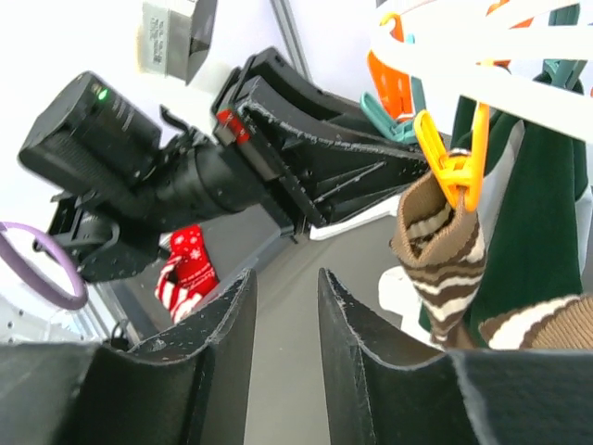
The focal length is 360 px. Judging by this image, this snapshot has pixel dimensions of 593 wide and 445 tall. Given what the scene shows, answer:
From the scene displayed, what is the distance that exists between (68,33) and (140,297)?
0.505 m

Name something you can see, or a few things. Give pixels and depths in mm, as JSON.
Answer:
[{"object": "striped sock", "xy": [445, 241], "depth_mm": 184}]

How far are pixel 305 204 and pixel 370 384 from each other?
17.3cm

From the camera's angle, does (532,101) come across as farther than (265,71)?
No

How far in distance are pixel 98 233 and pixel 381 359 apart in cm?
25.0

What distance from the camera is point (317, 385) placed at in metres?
0.572

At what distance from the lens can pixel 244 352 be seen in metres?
0.105

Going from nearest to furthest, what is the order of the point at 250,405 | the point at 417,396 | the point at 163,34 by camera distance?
the point at 417,396 → the point at 163,34 → the point at 250,405

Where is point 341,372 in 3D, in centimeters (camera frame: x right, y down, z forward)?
(1.0, 3.1, 7.7)

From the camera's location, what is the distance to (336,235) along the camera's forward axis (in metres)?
0.713

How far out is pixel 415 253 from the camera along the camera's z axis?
0.622 feet

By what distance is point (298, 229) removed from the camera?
0.229m

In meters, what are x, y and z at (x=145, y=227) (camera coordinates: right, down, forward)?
(-0.110, 0.001, 0.266)

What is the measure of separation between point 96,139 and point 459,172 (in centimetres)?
19.3

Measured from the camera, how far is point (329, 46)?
814 mm

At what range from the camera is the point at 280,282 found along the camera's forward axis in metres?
0.695

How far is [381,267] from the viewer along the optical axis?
64.6 cm

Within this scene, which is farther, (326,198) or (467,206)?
(326,198)
